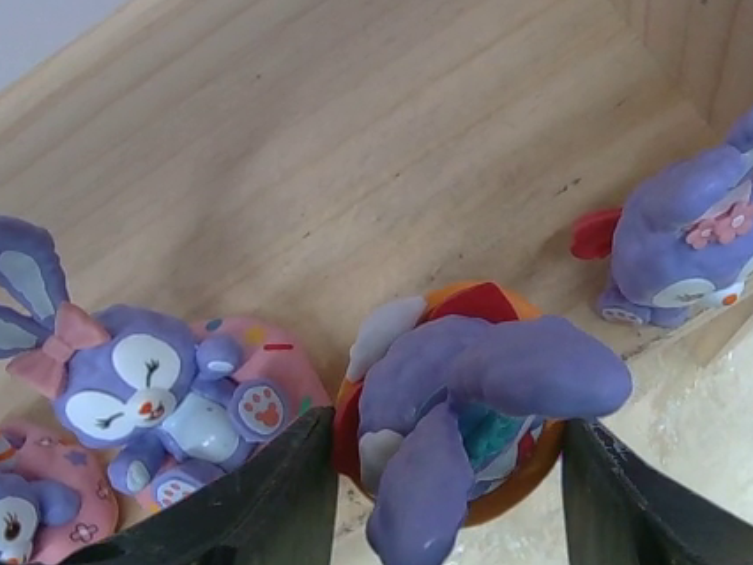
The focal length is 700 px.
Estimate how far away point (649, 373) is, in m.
0.389
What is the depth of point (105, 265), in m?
0.223
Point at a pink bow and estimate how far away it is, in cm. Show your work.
Position in the image: (41, 368)
Opposite edges: (30, 384), (89, 316)
Span in the image = sqrt((89 - 30)^2 + (384 - 316)^2) = 90 px
Actual span: about 2.0 cm
Distance from the camera = focal length * actual span / span in the image = 700 * 2.0 / 90 = 15.6 cm
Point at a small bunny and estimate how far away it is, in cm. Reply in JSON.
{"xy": [128, 375], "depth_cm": 16.2}
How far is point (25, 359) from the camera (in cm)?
15.4
